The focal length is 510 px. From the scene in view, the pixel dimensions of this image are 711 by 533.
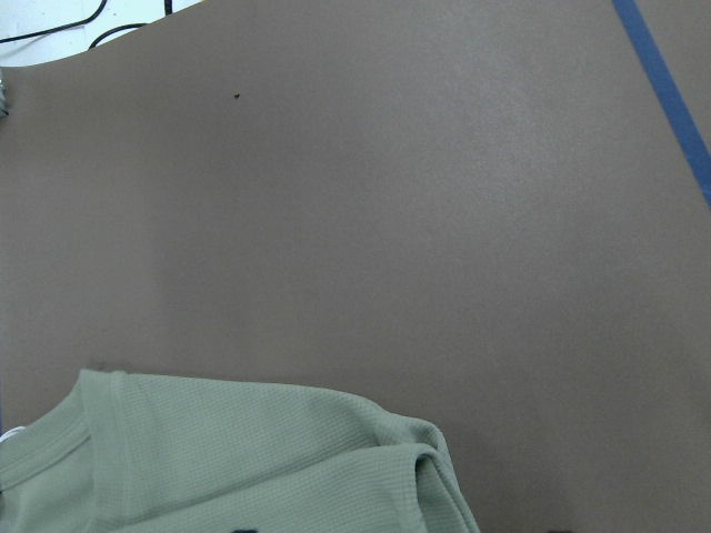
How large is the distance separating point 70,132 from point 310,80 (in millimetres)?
165

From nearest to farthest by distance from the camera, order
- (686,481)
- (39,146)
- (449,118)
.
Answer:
(686,481), (449,118), (39,146)

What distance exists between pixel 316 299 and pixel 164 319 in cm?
8.8

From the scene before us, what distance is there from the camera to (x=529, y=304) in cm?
24.2

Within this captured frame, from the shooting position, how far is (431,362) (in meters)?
0.246

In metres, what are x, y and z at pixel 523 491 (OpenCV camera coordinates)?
(0.073, 0.099, 0.224)

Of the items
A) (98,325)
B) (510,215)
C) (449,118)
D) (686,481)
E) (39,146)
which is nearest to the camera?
(686,481)

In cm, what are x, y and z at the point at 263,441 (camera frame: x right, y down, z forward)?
(-4.6, 8.7, 25.2)

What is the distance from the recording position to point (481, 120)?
10.61 inches

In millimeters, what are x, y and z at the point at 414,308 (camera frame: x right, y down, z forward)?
(29, 21, 254)

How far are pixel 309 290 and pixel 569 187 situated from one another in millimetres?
140

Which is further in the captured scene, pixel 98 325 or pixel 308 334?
pixel 98 325

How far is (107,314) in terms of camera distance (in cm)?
29.5

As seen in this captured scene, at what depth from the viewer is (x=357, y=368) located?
0.833 ft

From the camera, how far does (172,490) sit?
0.844ft

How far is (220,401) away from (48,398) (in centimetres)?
11.0

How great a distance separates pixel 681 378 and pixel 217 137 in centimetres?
27.0

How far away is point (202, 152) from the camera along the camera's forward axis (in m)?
0.306

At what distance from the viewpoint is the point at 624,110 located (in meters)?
0.253

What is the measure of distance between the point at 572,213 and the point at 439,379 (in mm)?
102

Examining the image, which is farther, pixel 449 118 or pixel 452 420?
pixel 449 118

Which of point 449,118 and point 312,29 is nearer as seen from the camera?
point 449,118

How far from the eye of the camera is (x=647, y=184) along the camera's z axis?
0.242 metres
